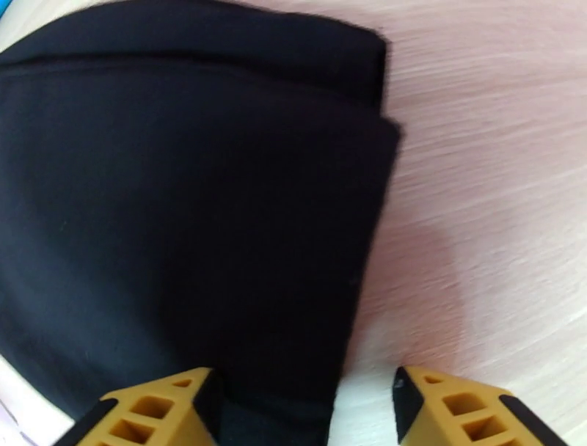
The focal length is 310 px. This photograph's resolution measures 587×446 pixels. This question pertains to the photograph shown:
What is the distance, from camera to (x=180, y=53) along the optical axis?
0.240ft

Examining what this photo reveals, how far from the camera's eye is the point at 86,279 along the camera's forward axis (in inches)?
3.51

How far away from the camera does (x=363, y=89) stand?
0.232 feet

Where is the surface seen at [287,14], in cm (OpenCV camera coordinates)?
(-0.4, -5.8, 6.7)

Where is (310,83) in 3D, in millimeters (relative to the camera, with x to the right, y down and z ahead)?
(2, -36, 70)

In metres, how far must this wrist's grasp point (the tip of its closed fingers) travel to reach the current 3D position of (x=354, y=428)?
0.031

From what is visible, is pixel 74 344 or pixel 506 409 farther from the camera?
pixel 74 344

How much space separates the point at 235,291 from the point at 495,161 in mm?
81

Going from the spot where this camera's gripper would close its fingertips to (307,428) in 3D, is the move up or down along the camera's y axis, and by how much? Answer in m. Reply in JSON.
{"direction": "down", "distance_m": 0.024}

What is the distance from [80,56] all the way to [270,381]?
0.135m

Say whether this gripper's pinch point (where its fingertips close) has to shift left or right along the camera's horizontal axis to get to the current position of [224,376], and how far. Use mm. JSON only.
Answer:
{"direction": "left", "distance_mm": 28}

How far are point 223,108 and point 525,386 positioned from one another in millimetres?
141

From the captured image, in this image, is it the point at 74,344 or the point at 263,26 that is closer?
the point at 263,26

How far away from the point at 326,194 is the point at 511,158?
0.054 meters

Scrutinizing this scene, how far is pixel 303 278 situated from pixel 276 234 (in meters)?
0.013

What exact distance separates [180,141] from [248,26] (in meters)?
0.036

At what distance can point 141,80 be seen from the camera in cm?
7.3

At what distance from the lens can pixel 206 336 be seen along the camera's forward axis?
8.8cm

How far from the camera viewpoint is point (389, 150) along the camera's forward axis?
7.3 cm

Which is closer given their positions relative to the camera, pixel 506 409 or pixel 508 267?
pixel 506 409

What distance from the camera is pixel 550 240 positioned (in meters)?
0.071

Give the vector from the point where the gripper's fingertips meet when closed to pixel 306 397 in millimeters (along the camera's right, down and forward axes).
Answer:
(-1, 5, 0)

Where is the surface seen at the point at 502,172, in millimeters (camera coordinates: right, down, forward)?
(55, -16, 70)

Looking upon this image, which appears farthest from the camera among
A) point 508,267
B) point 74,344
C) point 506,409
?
point 74,344

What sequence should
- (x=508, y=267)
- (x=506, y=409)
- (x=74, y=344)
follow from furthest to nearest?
(x=74, y=344)
(x=508, y=267)
(x=506, y=409)

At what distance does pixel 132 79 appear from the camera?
7.3 cm

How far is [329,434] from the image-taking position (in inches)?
3.86
